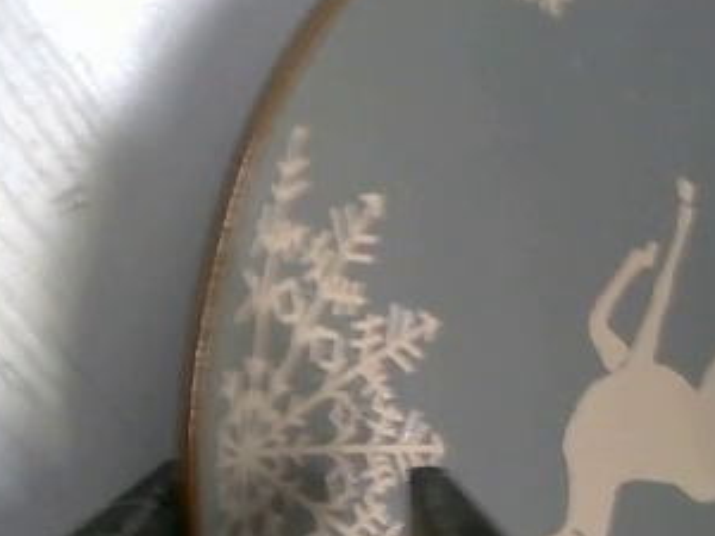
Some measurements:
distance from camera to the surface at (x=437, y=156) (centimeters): 16.8
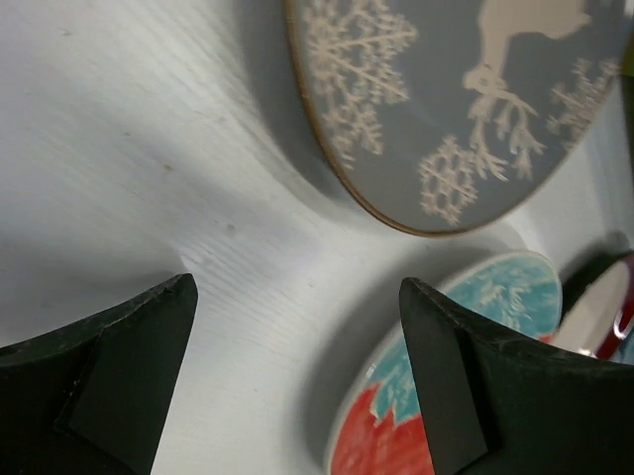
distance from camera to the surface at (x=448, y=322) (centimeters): 9.6
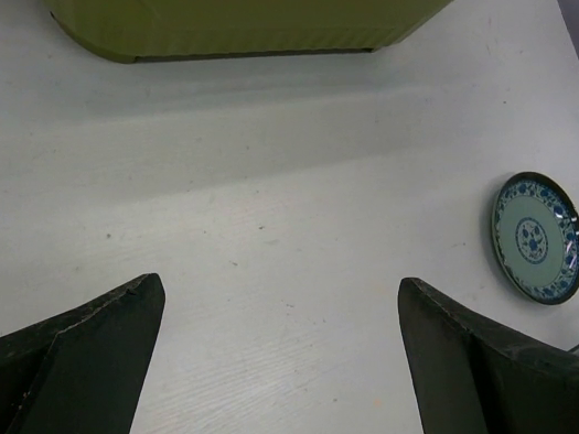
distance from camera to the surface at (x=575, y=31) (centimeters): 65.1
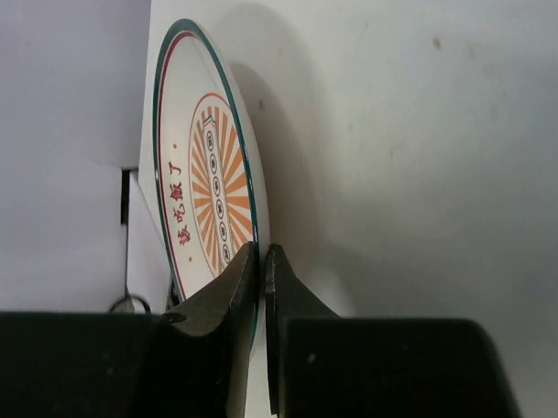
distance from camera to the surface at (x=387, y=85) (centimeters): 12.2
